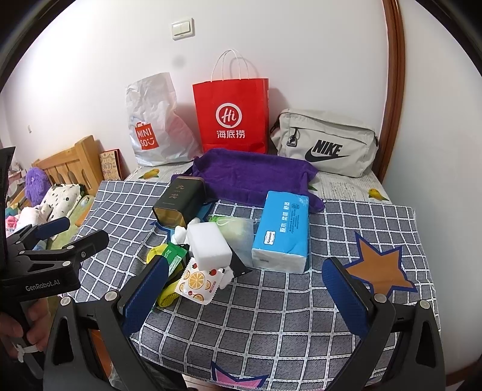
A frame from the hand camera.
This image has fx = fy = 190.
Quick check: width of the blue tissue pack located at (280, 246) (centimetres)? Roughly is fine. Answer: 9 centimetres
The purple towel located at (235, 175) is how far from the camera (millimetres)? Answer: 544 millimetres
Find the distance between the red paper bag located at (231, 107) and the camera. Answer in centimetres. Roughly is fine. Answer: 52 centimetres
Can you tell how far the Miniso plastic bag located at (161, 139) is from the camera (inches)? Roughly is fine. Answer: 21 inches
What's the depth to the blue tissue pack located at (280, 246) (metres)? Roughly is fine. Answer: 0.28 metres
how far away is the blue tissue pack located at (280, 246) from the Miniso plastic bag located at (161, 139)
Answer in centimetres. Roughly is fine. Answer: 50 centimetres
